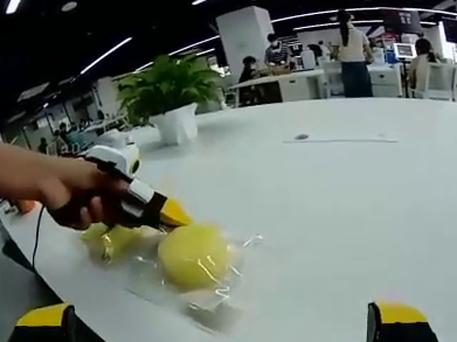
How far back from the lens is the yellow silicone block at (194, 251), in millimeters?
Its depth is about 260mm.
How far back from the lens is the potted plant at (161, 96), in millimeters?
Its depth is about 758mm.
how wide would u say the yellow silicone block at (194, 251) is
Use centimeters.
Just about 7.7cm.
